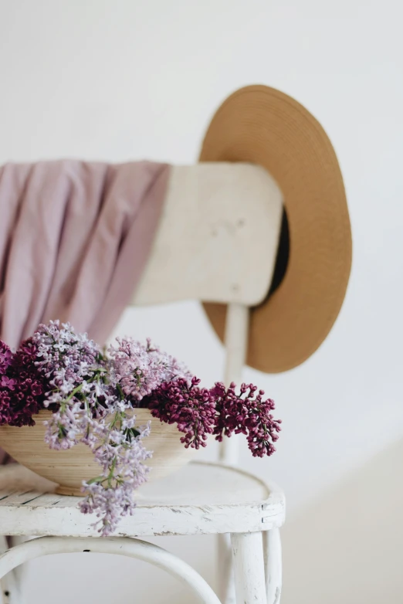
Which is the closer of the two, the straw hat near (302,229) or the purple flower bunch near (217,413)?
The purple flower bunch.
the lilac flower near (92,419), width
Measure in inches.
It's about 3.2 in across.
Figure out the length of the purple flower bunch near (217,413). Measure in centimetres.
13.1 cm end to end.
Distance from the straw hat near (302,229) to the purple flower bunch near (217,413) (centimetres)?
I'd say 43.3 cm.
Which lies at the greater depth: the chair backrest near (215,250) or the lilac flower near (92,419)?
Farther: the chair backrest
